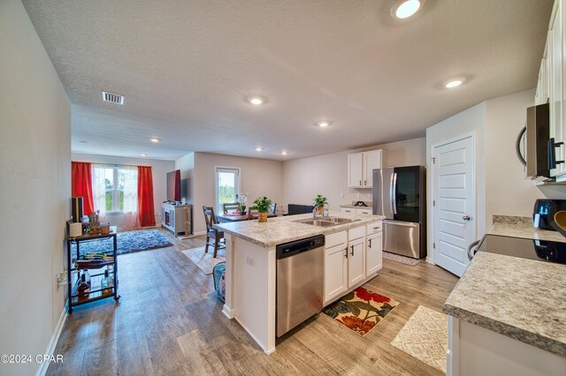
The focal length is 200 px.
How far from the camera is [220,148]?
5.29 m

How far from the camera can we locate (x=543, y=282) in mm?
893

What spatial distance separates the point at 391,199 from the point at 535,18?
3171 millimetres

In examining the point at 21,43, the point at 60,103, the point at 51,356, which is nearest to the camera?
the point at 21,43

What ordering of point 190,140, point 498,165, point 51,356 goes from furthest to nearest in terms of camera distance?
point 190,140 > point 498,165 > point 51,356

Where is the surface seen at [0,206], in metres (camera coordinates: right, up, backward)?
(-1.47, -0.10, -1.04)

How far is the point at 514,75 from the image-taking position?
1938 millimetres

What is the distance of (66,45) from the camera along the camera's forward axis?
1.50m

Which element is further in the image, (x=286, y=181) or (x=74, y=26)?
(x=286, y=181)

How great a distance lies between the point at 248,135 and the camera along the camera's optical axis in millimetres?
3945

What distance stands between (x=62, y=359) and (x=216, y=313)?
1.21 meters

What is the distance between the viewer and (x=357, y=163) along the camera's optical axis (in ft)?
16.4

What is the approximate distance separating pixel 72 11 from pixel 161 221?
7341 mm

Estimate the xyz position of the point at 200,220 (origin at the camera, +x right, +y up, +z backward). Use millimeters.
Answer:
(-2455, -958, -5898)

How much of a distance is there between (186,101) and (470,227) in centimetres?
410

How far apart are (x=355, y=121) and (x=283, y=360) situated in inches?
124

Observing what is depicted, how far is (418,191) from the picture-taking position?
3.75 meters

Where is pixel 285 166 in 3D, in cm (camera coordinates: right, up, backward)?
(9, 85, -780)

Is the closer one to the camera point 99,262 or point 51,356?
point 51,356

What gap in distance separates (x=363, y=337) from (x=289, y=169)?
6162mm

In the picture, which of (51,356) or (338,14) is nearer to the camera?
(338,14)

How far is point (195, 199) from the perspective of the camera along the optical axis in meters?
5.76

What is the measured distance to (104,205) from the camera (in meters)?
6.50
